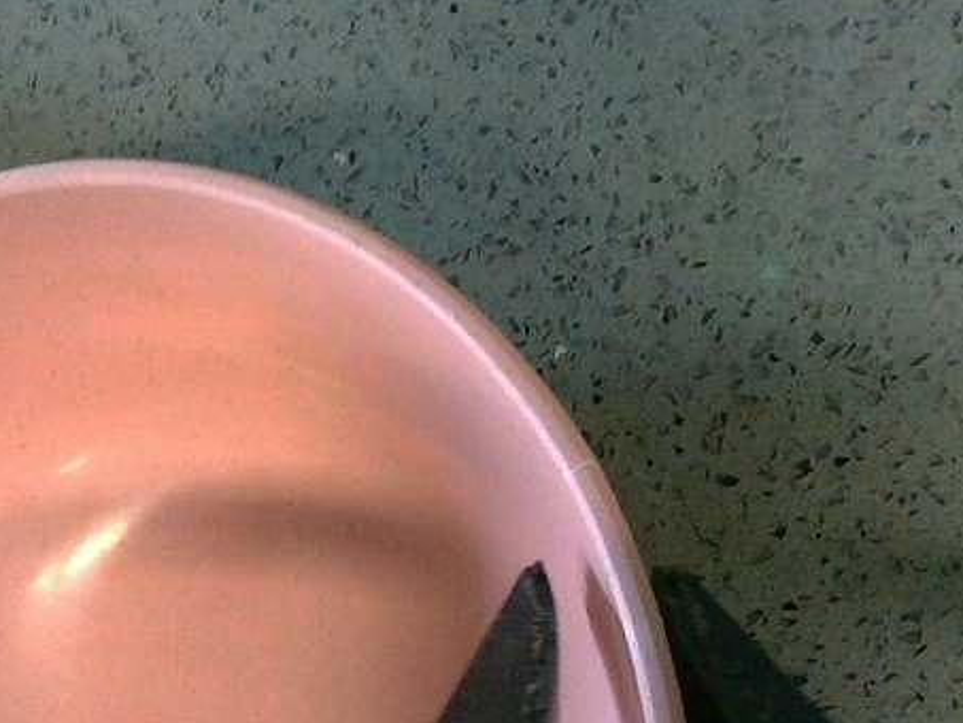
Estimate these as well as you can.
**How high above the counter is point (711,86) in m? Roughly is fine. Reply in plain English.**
It's 0.00 m up.

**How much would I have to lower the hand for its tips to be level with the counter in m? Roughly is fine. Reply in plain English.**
The drop is 0.03 m.

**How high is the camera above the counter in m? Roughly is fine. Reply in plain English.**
It's 0.13 m up.

